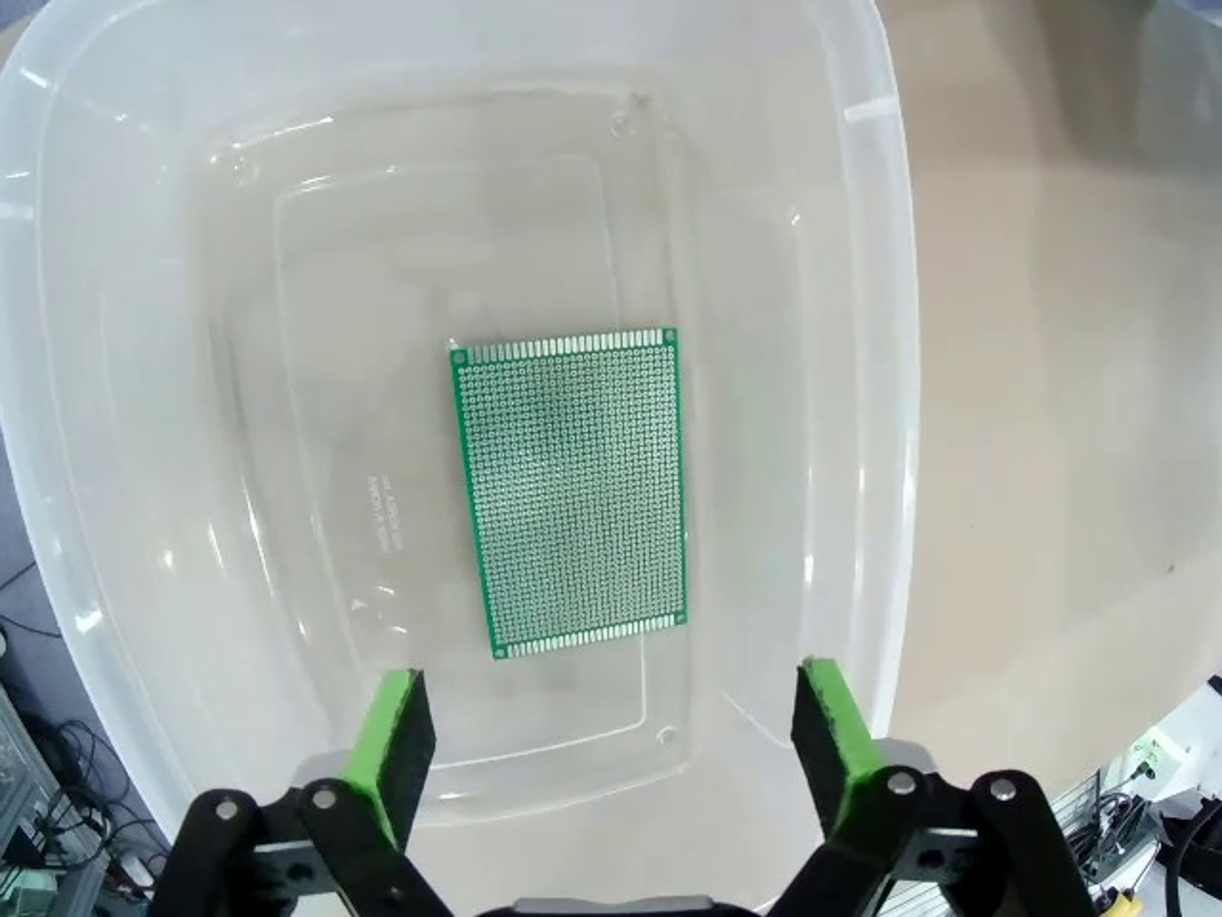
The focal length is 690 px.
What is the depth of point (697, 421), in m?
0.255
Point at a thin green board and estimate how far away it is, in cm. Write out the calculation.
Pixel: (569, 421)
Endpoints: (471, 504), (682, 482)
Span in pixels = sqrt((682 - 471)^2 + (504 - 482)^2) = 212 px
Physical span ≈ 7.8 cm
Depth = focal length * physical span / span in pixels = 690 * 7.8 / 212 = 25.4 cm
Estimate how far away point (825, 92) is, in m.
0.148
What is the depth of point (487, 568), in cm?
24.9
